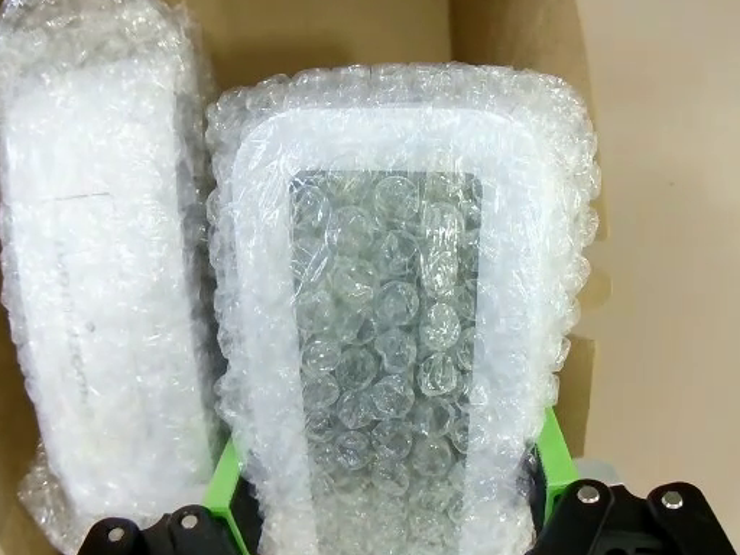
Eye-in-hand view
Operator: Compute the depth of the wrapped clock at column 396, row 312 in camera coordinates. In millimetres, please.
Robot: about 105 millimetres
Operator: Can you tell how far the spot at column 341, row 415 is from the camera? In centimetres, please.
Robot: about 11.2 centimetres
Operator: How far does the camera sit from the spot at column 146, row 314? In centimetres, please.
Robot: about 12.2 centimetres
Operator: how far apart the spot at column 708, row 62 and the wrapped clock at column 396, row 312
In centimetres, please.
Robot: about 24.5 centimetres
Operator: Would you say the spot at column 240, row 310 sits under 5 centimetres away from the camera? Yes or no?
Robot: no
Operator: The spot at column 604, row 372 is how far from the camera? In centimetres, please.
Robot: about 24.6 centimetres
